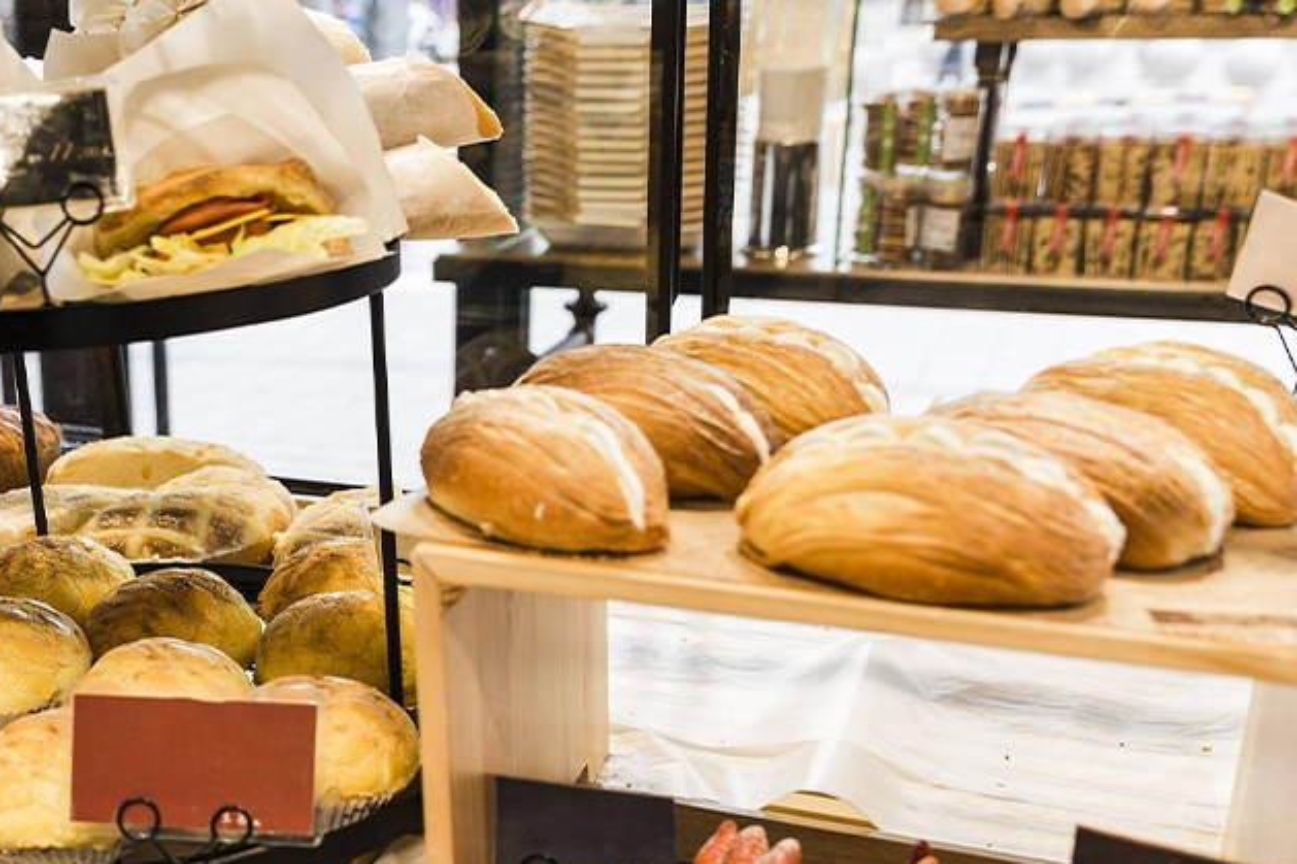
Q1. What is the maximum extent of the sandwich with lettuce located at 217,221, in millimetres? Digits only.
A1. 126

Q2. What length does the golden baked bun located at 930,516 have, in millimetres? Digits only.
A2. 147

Q3. Estimate depth: the sandwich with lettuce located at 217,221. (in millimetres) Digits only.
A3. 1051

